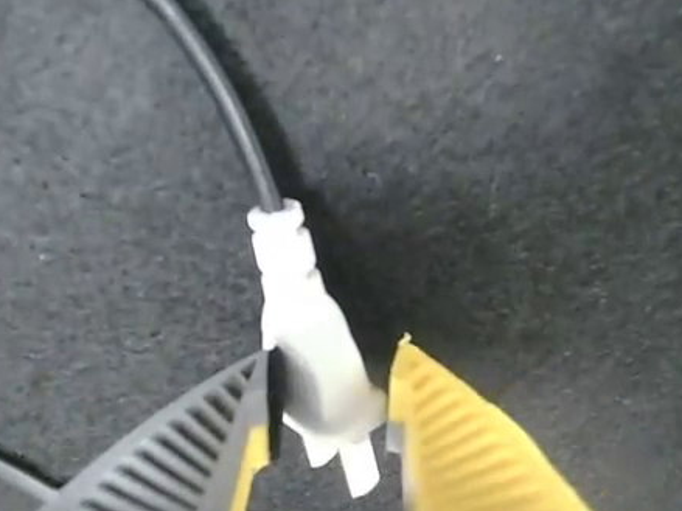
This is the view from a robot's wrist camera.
The direct distance between the black cloth at [606, 134] and the white two-prong plug at [297, 311] works out to 5.3 cm.
The direct distance between the surface at [157, 45] and the surface at [92, 449] works out to 8.4 cm.
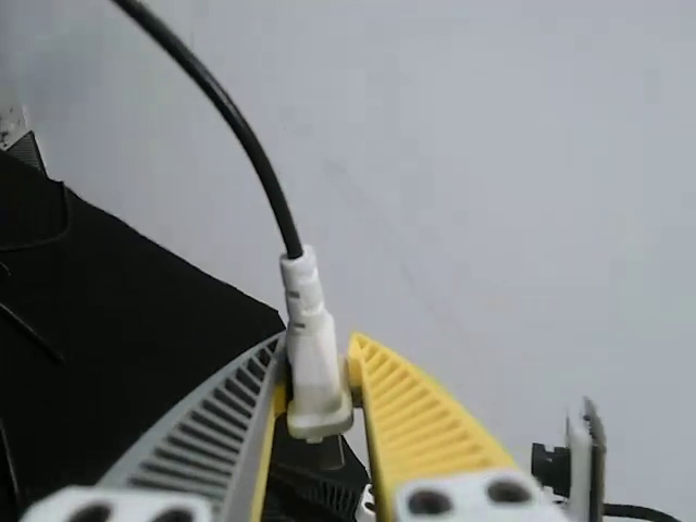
The direct distance between the surface at [190, 132] and the white two-prong plug at [310, 352] works out to 62.0 cm.
The direct distance between the surface at [294, 44] and the surface at [402, 210] works out to 26.8 cm.
